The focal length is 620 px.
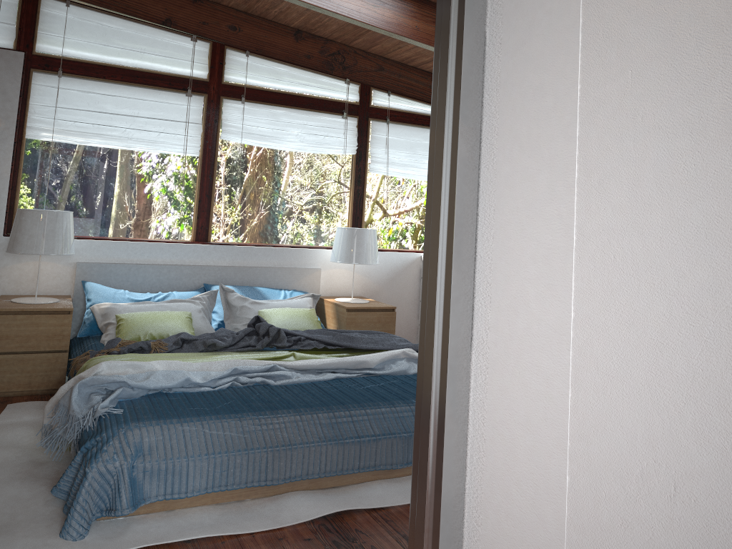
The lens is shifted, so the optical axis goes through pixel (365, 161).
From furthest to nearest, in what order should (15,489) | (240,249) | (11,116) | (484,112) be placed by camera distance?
1. (240,249)
2. (11,116)
3. (15,489)
4. (484,112)

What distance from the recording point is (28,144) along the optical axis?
14.7ft

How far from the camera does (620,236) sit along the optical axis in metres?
0.82

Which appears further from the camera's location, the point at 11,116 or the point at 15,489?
the point at 11,116

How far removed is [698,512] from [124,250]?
445 cm

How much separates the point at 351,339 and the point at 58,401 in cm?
166

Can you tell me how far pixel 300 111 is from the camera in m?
5.40

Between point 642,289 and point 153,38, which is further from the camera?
point 153,38

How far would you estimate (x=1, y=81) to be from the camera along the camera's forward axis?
4293 millimetres

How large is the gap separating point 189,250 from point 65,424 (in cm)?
219

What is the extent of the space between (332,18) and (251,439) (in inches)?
136

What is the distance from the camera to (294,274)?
5121mm

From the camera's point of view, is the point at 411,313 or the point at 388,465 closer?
the point at 388,465

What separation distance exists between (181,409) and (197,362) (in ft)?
1.71

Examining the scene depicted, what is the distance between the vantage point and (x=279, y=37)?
17.7 ft

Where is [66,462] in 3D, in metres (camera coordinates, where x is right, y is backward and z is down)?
(-1.31, -2.74, 1.32)

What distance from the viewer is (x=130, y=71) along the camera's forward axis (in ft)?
15.8

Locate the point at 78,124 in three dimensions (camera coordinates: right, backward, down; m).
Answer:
(-2.12, -4.59, -0.27)

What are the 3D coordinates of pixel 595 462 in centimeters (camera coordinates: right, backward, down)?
(30, -82, 40)

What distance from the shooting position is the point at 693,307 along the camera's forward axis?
0.72 metres

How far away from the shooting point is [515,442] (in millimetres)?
960

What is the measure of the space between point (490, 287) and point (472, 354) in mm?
126

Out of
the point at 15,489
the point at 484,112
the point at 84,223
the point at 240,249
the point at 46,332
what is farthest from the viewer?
the point at 240,249
